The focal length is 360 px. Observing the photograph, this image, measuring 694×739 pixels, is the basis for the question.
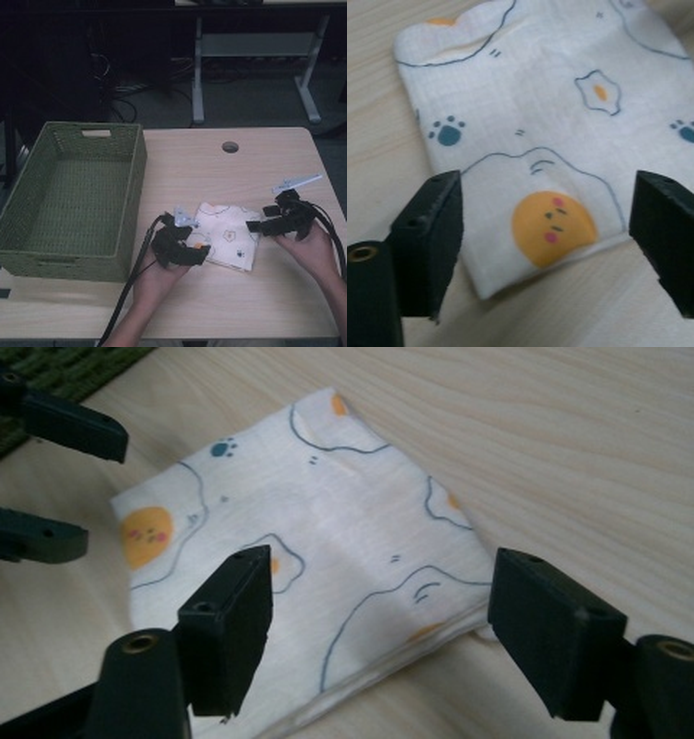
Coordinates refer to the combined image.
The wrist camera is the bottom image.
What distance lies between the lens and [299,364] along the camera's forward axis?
23.7 centimetres

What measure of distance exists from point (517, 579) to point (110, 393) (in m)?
0.310

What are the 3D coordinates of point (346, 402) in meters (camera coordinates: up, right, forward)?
(0.083, 0.000, 0.212)

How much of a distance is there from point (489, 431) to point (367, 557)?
9.5cm

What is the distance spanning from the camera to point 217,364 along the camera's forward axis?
256 millimetres

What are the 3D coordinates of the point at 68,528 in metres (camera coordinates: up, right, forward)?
(0.006, -0.113, 0.143)

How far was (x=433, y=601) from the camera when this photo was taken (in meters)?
0.148

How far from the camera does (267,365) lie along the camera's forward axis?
0.798 ft

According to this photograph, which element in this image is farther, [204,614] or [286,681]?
[286,681]

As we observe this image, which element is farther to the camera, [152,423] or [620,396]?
[152,423]

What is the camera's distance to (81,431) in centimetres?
17.1

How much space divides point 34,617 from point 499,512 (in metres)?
0.249

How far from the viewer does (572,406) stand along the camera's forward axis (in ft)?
0.591

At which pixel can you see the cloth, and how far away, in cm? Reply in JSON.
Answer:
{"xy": [328, 510], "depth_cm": 17.0}

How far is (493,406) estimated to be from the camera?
0.624ft

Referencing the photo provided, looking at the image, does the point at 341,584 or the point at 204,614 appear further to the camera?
the point at 341,584

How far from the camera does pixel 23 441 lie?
0.852ft

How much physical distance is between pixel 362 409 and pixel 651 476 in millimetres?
144
